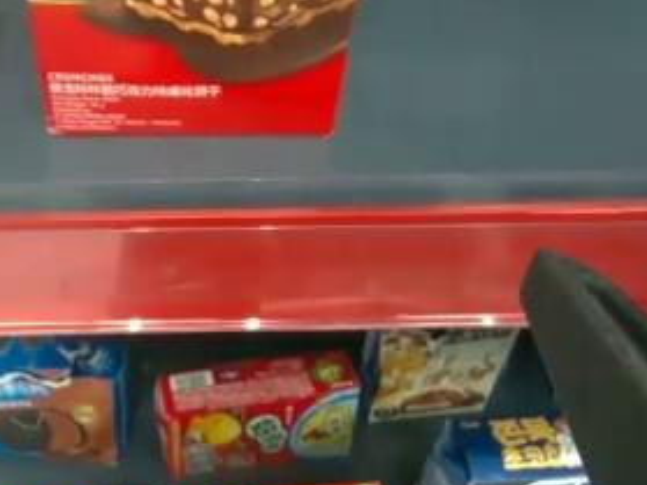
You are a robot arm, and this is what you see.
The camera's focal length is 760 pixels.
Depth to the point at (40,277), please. 0.222 m
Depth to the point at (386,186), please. 0.243 m
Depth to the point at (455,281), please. 0.250 m
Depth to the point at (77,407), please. 0.539 m
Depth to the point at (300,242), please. 0.234 m
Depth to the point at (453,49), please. 0.299 m
